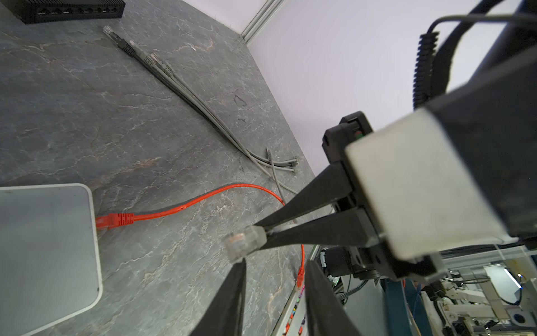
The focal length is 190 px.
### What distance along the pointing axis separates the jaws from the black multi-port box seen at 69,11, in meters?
Approximately 0.252 meters.

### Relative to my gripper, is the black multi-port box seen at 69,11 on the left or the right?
Left!

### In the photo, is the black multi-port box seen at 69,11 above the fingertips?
Yes.

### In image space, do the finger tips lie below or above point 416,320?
Above.

